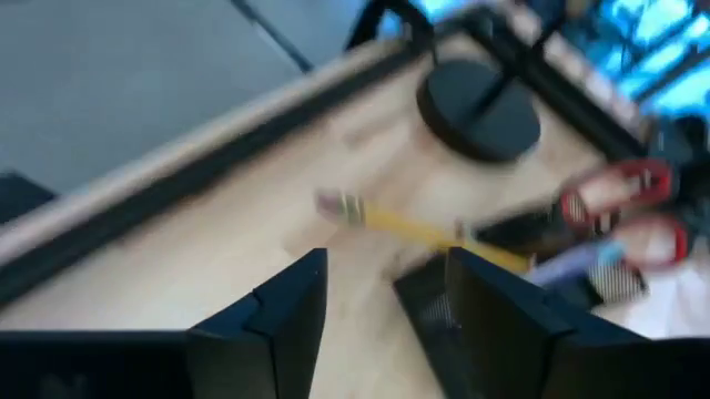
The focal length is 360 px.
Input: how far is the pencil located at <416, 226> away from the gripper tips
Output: 214 millimetres
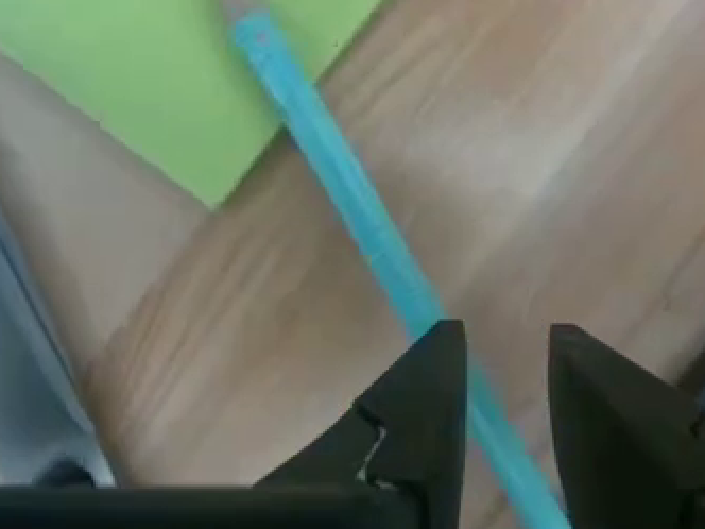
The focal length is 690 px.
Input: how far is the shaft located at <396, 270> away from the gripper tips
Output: 23 millimetres
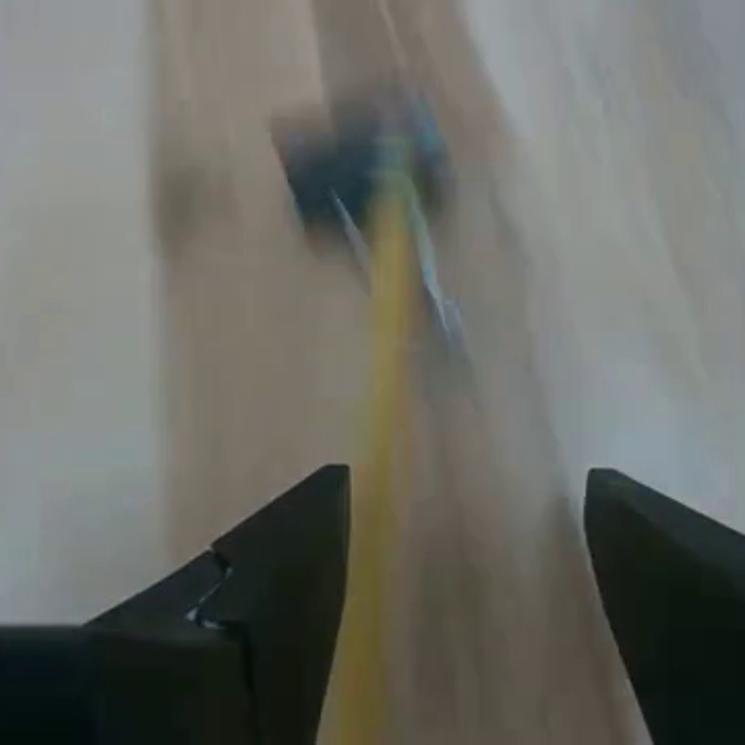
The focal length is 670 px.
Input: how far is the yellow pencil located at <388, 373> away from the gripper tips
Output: 38 millimetres
